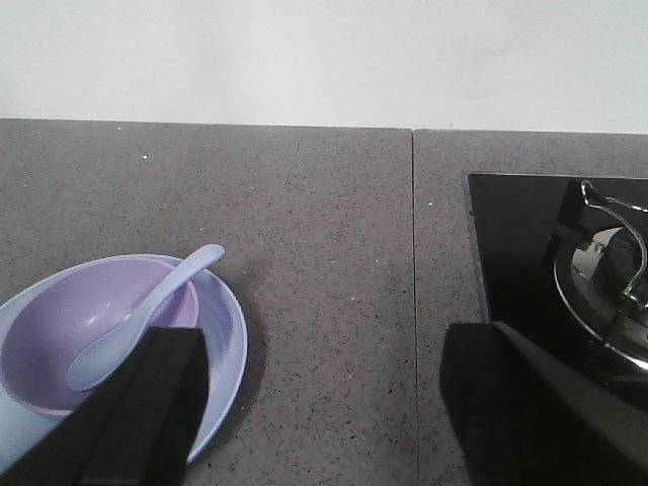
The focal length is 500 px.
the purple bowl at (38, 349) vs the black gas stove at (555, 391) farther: the purple bowl
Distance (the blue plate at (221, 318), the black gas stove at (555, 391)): 13.8 inches
